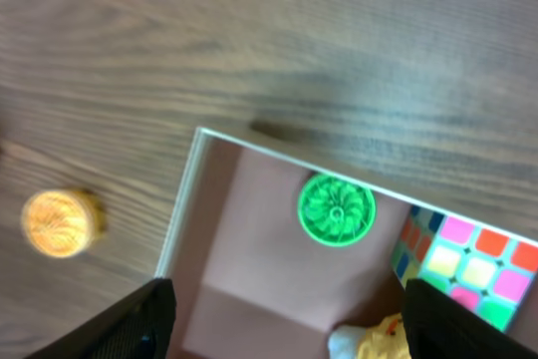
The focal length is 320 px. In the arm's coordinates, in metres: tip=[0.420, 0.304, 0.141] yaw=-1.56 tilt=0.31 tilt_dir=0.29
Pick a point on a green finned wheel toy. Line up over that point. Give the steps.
Green finned wheel toy: at (336, 205)
Where the gripper would land: (300, 206)
Offset right in the picture ≈ 0.024 m
Offset up in the picture ≈ 0.001 m
Picture right, in the arm's axes = (cos(yaw), sin(yaw)) = (cos(-1.56), sin(-1.56)) = (0.011, -1.000)
Picture up, in the arm's axes = (-sin(yaw), cos(yaw)) = (1.000, 0.011)
Move = offset right × picture right + offset up × picture up = 0.024 × (0.011, -1.000) + 0.001 × (1.000, 0.011) = (0.001, -0.024) m
New position = tip + move = (0.420, 0.304) + (0.001, -0.024) = (0.421, 0.280) m
Length of the move = √(0.001² + (-0.024)²) = 0.024 m
Lined up already (within 0.02 m)? 0.024 ≥ 0.02, so no
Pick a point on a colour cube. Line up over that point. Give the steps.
Colour cube: at (479, 264)
Where the gripper would land: (300, 206)
Offset right in the picture ≈ 0.099 m
Offset up in the picture ≈ -0.022 m
Picture right, in the arm's axes = (cos(yaw), sin(yaw)) = (cos(-1.56), sin(-1.56)) = (0.011, -1.000)
Picture up, in the arm's axes = (-sin(yaw), cos(yaw)) = (1.000, 0.011)
Move = offset right × picture right + offset up × picture up = 0.099 × (0.011, -1.000) + (-0.022) × (1.000, 0.011) = (-0.021, -0.099) m
New position = tip + move = (0.420, 0.304) + (-0.021, -0.099) = (0.399, 0.205) m
Length of the move = √((-0.021)² + (-0.099)²) = 0.101 m
Lined up already (within 0.02 m)? 0.101 ≥ 0.02, so no
